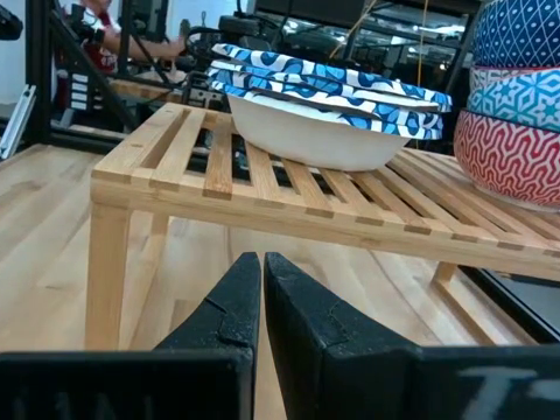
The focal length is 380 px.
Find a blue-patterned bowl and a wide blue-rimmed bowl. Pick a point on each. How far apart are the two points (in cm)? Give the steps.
Blue-patterned bowl: pixel (533, 33), depth: about 24.6 cm
Wide blue-rimmed bowl: pixel (274, 62), depth: about 22.6 cm
Difference in the image plane: about 17.5 cm
Depth difference = 24.6 - 22.6 = 2.0 cm
Total distance = sqrt(difference in the image plane^2 + depth difference^2) = sqrt(17.5^2 + 2.0^2) = 17.6 cm
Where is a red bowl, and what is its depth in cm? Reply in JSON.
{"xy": [539, 168], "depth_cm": 25.5}
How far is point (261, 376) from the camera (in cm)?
30.7
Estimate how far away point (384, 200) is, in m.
0.228
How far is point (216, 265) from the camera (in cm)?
43.8
